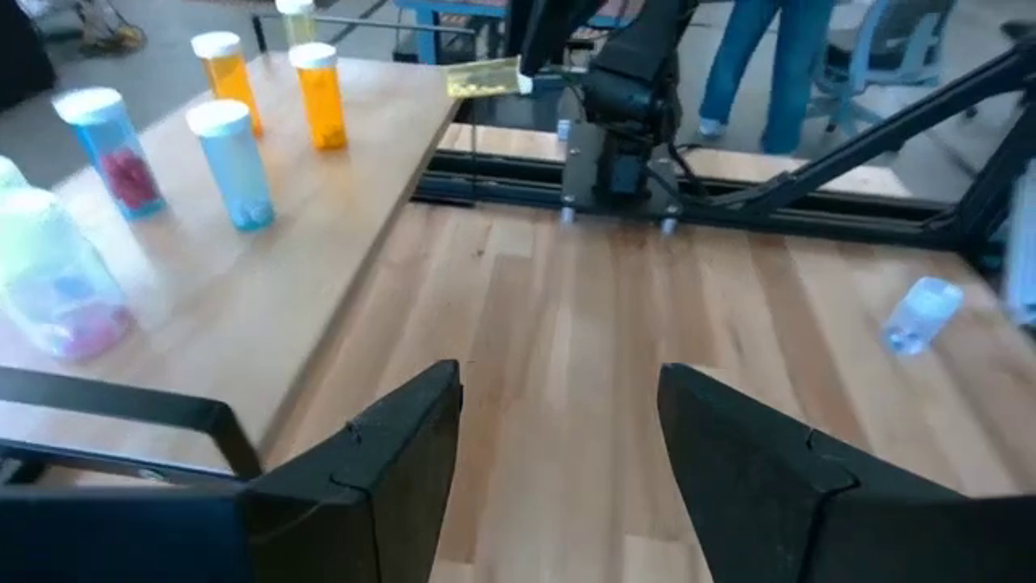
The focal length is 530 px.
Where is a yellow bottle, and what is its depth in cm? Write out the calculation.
Position in the image: (314, 57)
Opposite edges: (310, 44), (331, 147)
Span in the image = sqrt((331 - 310)^2 + (147 - 44)^2) = 105 px
Actual span: about 6.2 cm
Depth = focal length * actual span / span in the image = 530 * 6.2 / 105 = 31.3 cm
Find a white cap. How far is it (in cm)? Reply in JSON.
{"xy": [217, 42], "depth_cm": 32.0}
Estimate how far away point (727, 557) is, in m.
0.08
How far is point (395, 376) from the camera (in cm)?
39.5
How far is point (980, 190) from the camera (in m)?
0.51
